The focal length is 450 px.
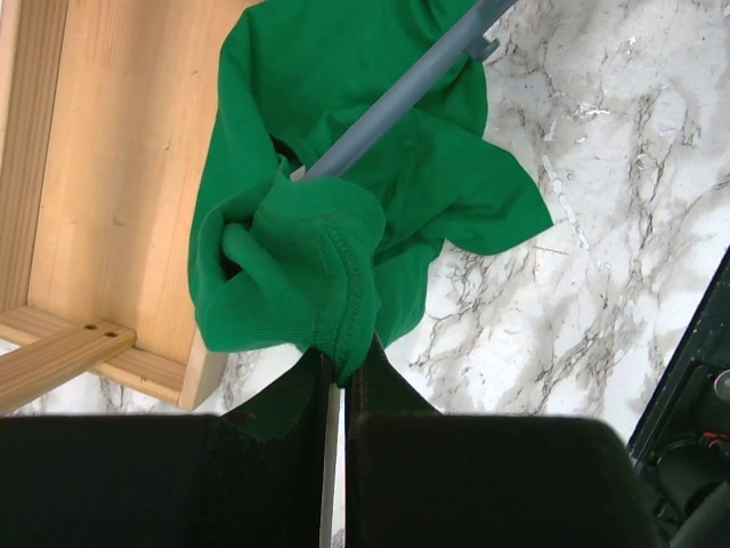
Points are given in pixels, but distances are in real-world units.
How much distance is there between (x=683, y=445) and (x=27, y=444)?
50.8cm

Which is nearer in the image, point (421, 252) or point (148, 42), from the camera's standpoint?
point (421, 252)

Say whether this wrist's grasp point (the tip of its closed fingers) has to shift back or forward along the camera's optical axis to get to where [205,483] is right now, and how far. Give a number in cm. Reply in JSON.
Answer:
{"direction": "back", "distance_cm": 11.7}

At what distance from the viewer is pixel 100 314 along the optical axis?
1.512ft

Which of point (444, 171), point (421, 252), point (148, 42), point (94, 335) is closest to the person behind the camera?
point (444, 171)

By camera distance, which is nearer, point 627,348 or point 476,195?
point 476,195

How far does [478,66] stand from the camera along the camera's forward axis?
351mm

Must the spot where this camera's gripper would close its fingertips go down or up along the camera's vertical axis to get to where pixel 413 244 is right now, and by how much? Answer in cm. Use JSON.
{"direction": "up", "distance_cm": 4.8}

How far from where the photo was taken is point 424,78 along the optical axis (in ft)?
0.64

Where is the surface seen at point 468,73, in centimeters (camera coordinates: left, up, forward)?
(-7.9, 16.4, 35.3)

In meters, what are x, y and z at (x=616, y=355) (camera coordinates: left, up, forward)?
(-0.228, -0.069, 0.409)

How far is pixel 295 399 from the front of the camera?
3.34 inches

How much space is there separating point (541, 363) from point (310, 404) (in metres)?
0.38

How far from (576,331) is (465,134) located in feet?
0.68

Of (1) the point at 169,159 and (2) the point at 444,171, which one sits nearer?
(2) the point at 444,171

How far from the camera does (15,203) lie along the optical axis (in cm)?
41.7

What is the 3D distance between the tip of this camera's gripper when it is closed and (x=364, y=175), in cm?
22.1

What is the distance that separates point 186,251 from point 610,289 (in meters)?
0.40

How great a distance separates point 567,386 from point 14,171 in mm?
549

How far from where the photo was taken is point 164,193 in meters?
0.42

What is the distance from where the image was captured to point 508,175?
36.5cm

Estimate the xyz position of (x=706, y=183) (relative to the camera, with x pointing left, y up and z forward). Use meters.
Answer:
(-0.282, 0.081, 0.370)

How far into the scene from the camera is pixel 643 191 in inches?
14.85

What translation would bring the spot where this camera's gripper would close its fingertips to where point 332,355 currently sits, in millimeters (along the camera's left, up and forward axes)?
(2, -1, -36)

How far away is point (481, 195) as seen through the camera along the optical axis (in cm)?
36.3

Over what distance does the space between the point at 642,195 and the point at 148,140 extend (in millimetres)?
446

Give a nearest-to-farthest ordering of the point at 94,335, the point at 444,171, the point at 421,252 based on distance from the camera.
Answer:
the point at 444,171 < the point at 421,252 < the point at 94,335
